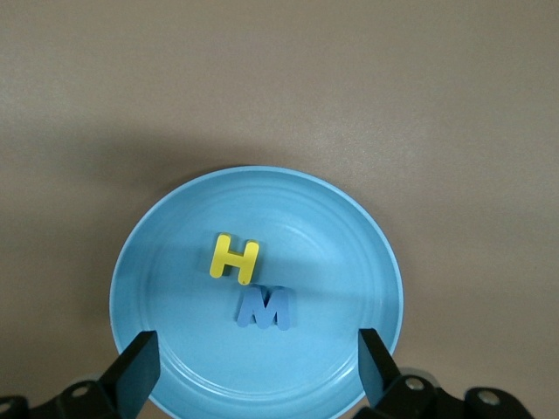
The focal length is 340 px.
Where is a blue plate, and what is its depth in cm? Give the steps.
Position in the image: (158, 236)
Edges: (110, 292), (402, 292)
Span in pixels = 402 − 110 = 292 px
True span ≈ 19.3 cm
Distance from the camera = focal length × true span / span in pixels = 340 × 19.3 / 292 = 22.5 cm
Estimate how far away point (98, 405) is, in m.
0.095
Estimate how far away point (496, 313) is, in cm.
26.1
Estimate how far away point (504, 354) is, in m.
0.266
